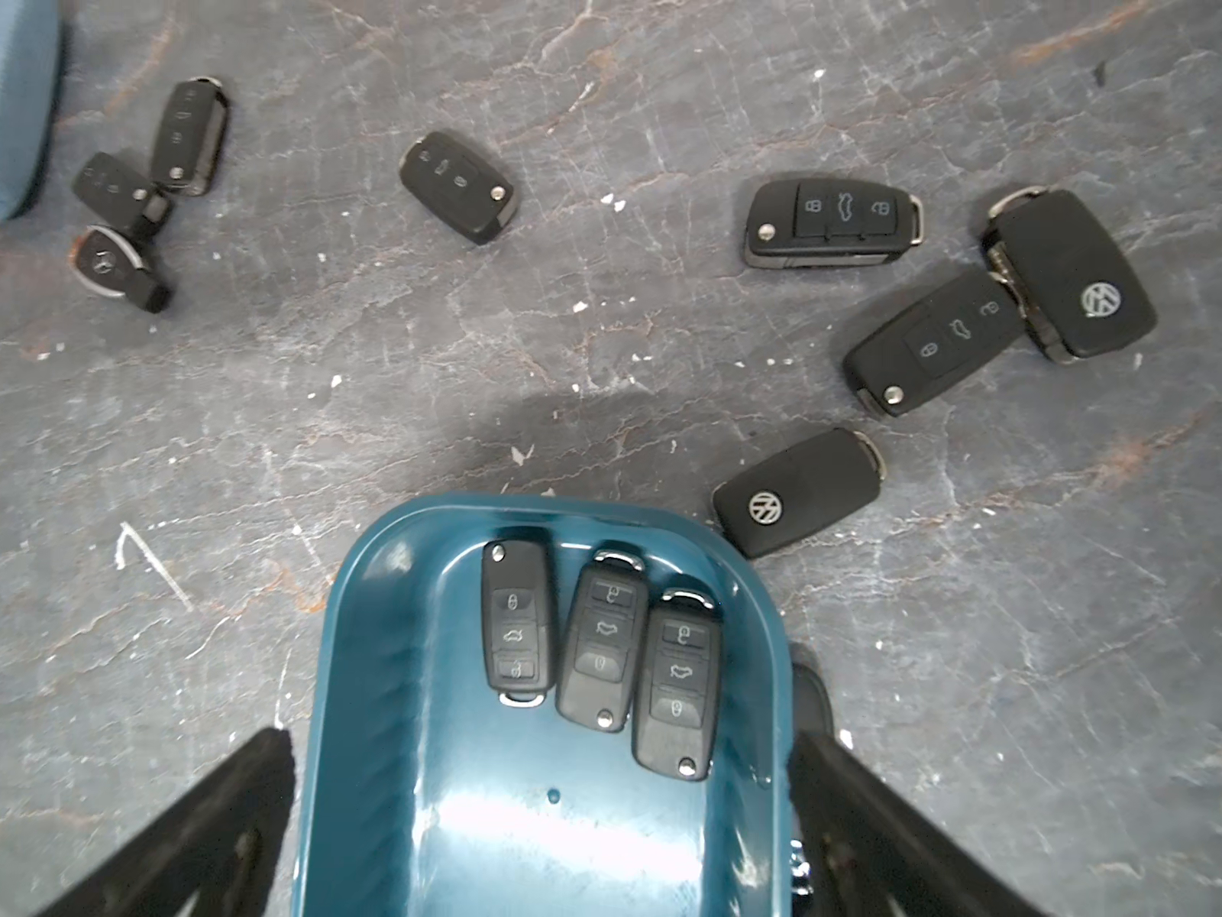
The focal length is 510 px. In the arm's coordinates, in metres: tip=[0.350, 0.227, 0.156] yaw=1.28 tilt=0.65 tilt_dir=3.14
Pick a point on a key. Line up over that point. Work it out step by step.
Key: pixel (1052, 250)
Going straight down, the gripper lands at: (614, 637)
Offset right in the picture ≈ 0.173 m
Offset up in the picture ≈ 0.143 m
Picture right, in the arm's axes = (cos(yaw), sin(yaw)) = (cos(1.28), sin(1.28)) = (0.287, 0.958)
Picture up, in the arm's axes = (-sin(yaw), cos(yaw)) = (-0.958, 0.287)
Move = offset right × picture right + offset up × picture up = 0.173 × (0.287, 0.958) + 0.143 × (-0.958, 0.287) = (-0.087, 0.207) m
New position = tip + move = (0.350, 0.227) + (-0.087, 0.207) = (0.263, 0.434) m
Distance to move = √((-0.087)² + 0.207²) = 0.225 m
Lined up already (within 0.02 m)? 0.225 ≥ 0.02, so no
